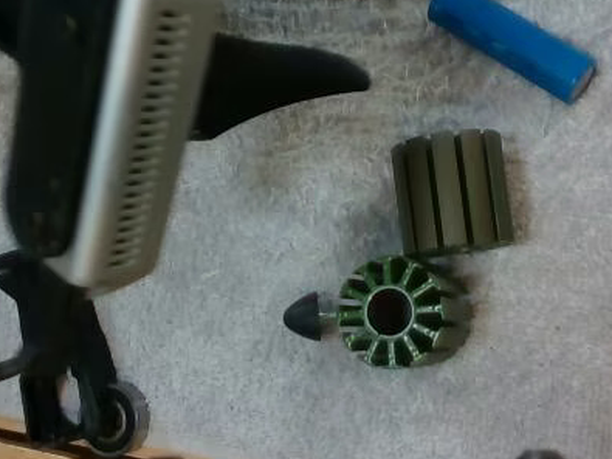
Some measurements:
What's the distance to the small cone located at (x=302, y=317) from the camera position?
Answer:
Around 37.0 centimetres.
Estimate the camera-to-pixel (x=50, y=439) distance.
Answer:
40.8 centimetres or so.
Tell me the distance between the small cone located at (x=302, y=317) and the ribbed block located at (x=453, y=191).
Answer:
Best guess: 8.3 centimetres.
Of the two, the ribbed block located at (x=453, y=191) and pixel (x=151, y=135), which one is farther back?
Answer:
The ribbed block located at (x=453, y=191).
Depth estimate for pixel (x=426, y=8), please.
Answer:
Looks like 37.4 centimetres.
